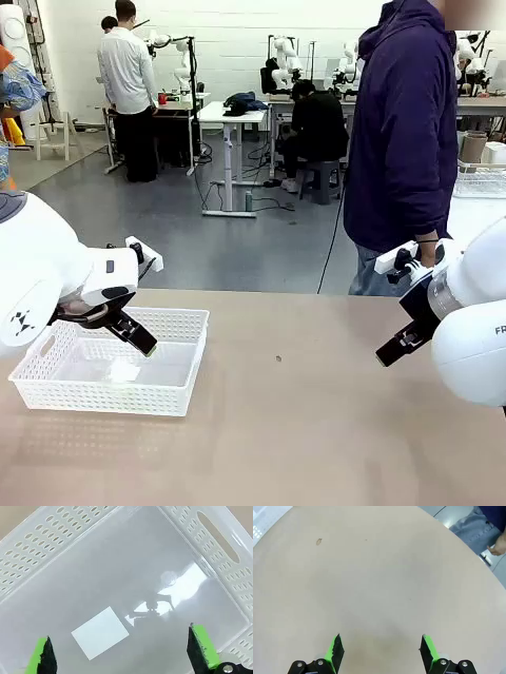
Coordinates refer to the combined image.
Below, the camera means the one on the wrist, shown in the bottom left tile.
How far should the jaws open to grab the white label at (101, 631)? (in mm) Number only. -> 52
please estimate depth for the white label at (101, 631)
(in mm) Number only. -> 255
